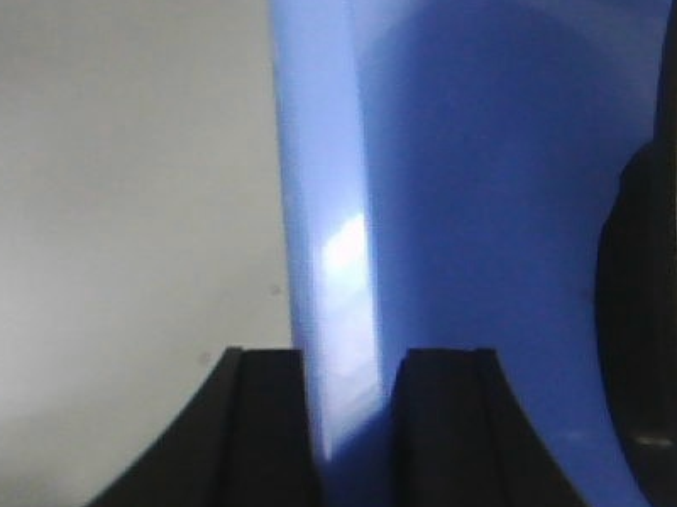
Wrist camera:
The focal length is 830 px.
1. How far off is the point at (520, 22) from whoever took this picture in m? Answer in JSON.
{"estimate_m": 0.226}
2. The point at (66, 306) from the point at (36, 370), distance in m? Answer in JSON.
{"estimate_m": 0.093}
3. Report the depth value at the point at (393, 2). Measure in m. Answer in JSON.
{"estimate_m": 0.194}
4. Is the point at (36, 370) farther from the camera than the point at (476, 430), or is it the other way around? Answer in JSON.
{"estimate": "point at (36, 370)"}
5. So which is further, the point at (48, 416) or the point at (452, 217)? Answer in JSON.
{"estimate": "point at (48, 416)"}
6. What's the range from the camera to the point at (66, 306) in m? Answer in JSON.
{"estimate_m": 1.126}
7. I'd like to know the distance between the point at (520, 22) and the point at (48, 416). Measure in m. Answer in JSON.
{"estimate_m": 0.952}
